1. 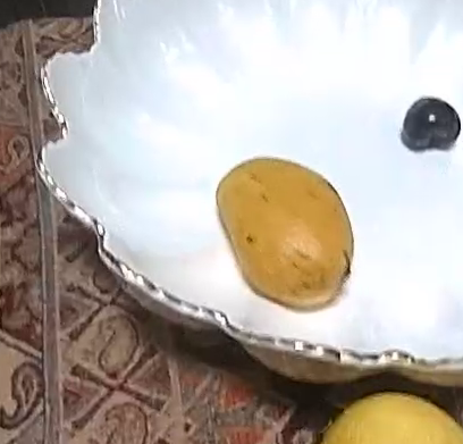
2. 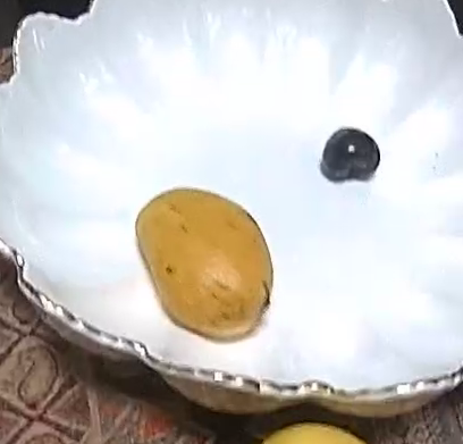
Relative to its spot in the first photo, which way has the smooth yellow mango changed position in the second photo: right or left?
Left

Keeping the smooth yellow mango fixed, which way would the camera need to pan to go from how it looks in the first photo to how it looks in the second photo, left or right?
Right

